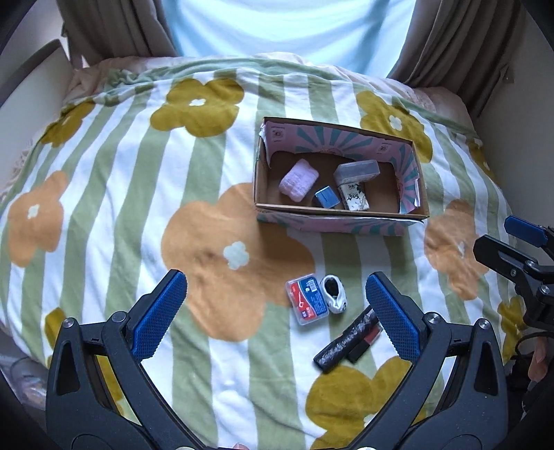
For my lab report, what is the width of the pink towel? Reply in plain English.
I'd say 5.2cm.
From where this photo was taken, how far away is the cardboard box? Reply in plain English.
The camera is 43.2cm from the cardboard box.
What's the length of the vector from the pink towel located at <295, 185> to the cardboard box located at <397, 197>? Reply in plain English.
The distance is about 24.3cm.
